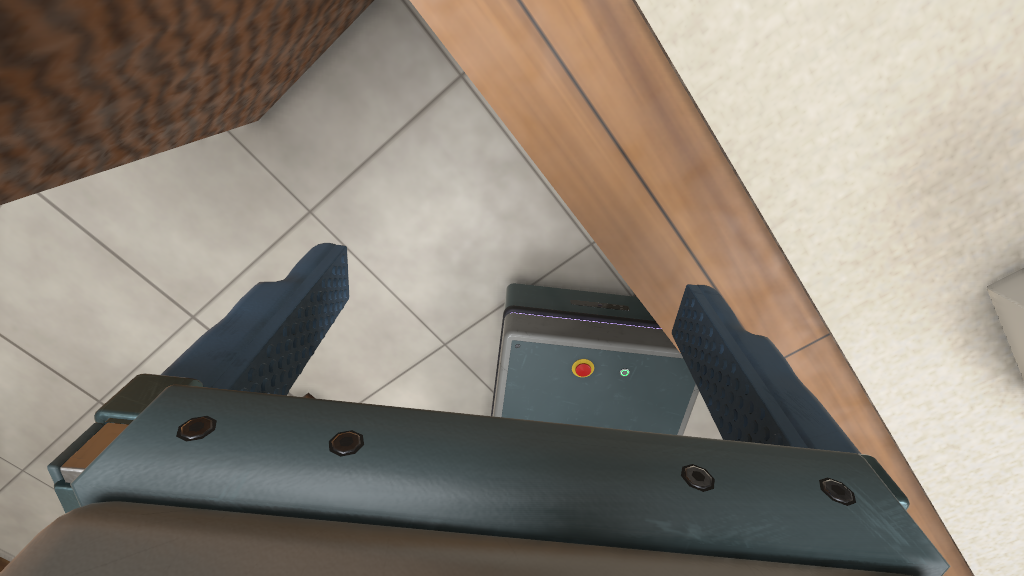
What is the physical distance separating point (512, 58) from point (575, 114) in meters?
0.05

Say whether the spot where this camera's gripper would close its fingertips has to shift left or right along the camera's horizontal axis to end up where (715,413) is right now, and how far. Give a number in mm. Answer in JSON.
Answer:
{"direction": "right", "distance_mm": 54}

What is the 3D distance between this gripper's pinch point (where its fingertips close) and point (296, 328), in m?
0.07

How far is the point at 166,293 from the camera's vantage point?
1278mm

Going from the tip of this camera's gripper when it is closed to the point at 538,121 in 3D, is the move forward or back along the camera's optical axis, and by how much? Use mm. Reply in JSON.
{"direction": "forward", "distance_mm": 147}

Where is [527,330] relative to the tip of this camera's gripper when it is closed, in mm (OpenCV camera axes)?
(31, 88, 852)

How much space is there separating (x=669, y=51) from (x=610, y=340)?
0.78 m

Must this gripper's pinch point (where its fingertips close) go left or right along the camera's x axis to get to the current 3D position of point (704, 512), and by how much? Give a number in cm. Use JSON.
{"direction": "right", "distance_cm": 2.5}

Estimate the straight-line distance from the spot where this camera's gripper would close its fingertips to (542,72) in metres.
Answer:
0.19

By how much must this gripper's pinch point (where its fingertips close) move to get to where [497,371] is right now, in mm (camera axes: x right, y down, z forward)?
(-36, 198, 998)

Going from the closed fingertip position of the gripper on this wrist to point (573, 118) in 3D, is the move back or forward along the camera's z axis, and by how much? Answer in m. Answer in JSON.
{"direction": "forward", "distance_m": 0.146}

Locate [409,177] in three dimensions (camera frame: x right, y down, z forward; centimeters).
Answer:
(-23.5, -25.4, 112.0)

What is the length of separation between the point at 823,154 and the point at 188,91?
75.3 cm

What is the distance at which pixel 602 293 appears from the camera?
1205 millimetres

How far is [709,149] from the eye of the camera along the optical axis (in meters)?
0.32

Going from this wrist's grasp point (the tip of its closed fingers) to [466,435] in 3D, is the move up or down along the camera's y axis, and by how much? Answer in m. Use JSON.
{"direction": "down", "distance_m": 0.021}

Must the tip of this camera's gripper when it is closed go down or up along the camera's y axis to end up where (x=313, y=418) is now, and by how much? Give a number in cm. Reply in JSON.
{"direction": "down", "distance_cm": 1.8}

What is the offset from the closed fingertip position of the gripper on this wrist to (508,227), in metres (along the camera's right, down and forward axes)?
(-0.010, -0.146, 1.007)

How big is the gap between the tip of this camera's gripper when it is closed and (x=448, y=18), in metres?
0.20

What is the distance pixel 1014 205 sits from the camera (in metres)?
0.32
